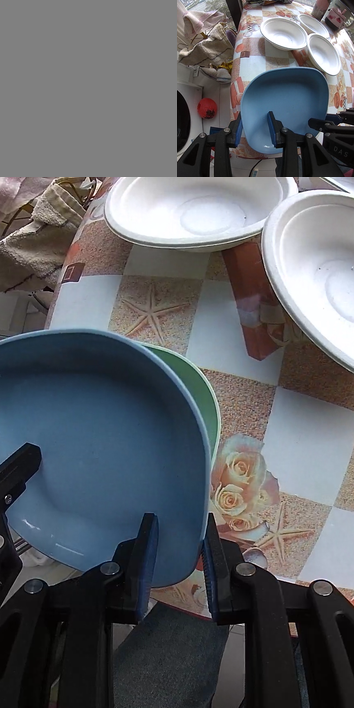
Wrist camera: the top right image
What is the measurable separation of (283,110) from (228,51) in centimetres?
39.9

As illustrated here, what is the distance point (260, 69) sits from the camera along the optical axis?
0.643 feet

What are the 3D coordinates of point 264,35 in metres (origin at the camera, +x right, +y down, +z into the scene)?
(0.002, -0.125, 0.167)

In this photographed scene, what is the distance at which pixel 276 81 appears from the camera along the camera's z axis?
0.120 meters

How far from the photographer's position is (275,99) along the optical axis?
0.418 ft

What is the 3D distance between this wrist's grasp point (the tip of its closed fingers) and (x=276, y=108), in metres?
0.035

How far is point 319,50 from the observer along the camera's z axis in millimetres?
221

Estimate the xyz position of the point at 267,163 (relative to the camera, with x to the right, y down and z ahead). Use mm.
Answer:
(56, 800, 625)

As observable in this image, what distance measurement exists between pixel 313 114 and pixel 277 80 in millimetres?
98

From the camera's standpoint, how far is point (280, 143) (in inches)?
2.52

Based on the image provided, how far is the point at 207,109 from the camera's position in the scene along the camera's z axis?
20.66 inches

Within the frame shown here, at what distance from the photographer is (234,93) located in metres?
0.188

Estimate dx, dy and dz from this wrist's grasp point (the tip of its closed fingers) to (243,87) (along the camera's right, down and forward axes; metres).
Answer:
(-0.035, -0.045, 0.057)

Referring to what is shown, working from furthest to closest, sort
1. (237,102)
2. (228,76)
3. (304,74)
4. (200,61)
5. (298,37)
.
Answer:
(228,76) > (200,61) > (298,37) > (237,102) > (304,74)

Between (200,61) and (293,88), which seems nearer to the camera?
(293,88)

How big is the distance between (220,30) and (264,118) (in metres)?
0.352

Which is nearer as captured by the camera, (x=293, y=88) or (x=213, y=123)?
(x=293, y=88)

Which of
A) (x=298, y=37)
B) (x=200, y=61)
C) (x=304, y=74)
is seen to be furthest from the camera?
(x=200, y=61)

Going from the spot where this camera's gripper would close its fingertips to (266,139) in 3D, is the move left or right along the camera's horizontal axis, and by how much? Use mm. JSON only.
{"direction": "right", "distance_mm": 19}

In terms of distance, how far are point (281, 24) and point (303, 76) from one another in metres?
0.199

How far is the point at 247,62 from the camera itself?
19.5 cm

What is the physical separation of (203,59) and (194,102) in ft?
1.516

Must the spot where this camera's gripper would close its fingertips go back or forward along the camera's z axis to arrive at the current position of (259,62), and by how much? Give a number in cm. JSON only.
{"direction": "forward", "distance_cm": 7.1}

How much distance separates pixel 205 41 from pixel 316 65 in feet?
1.267

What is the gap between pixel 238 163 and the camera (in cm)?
60.7

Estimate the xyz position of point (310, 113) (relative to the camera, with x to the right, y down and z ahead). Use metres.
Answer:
(0.086, 0.046, 0.137)
